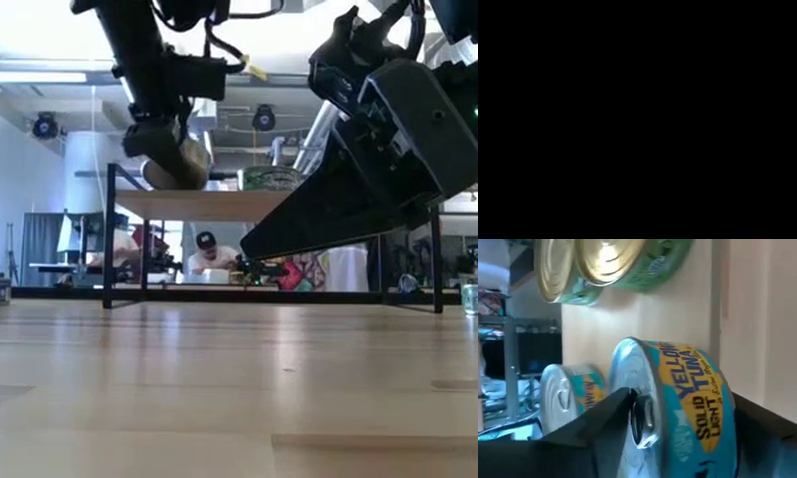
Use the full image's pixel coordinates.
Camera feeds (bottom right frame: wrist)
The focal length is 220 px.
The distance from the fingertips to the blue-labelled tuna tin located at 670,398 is 3.8 cm.
